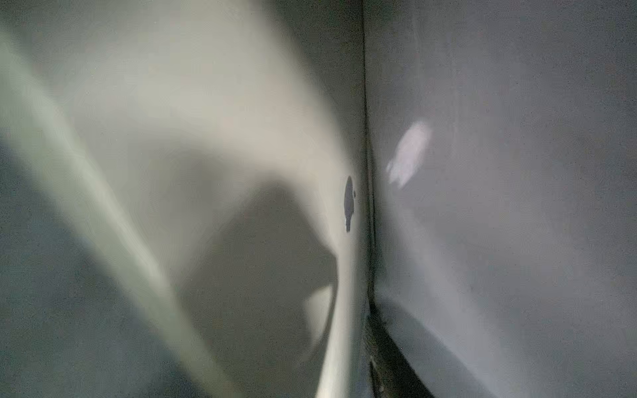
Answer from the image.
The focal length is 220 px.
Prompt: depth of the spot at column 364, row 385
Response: 14.4 cm.

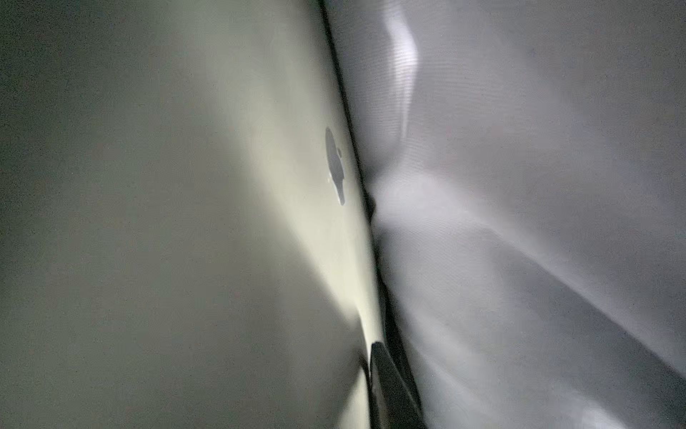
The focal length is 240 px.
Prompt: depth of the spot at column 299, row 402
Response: 6.7 cm.

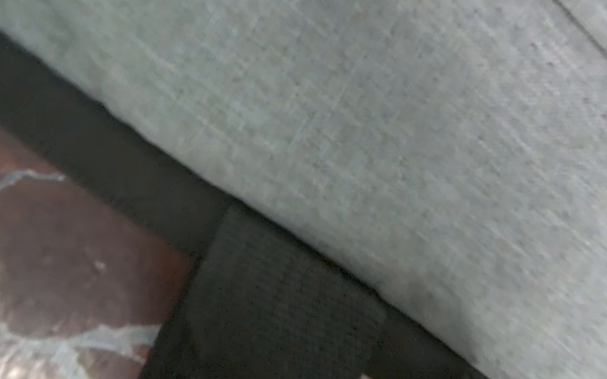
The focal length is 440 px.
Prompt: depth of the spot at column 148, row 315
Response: 11.0 cm.

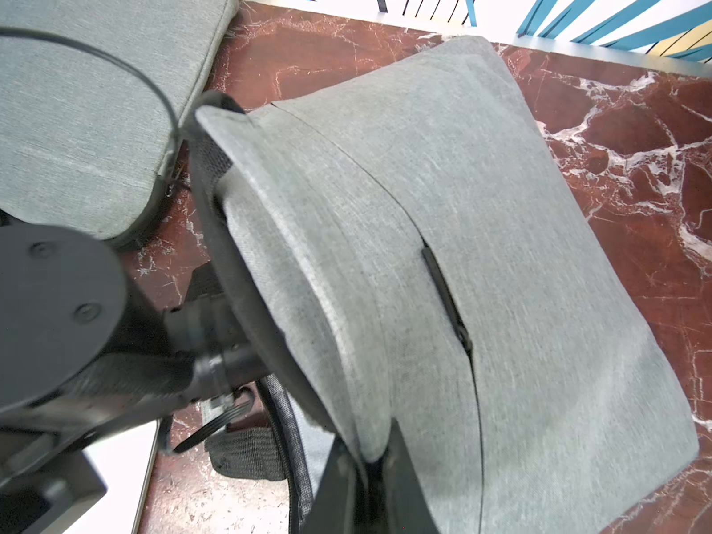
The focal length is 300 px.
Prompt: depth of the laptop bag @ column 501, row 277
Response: 14.7 cm.

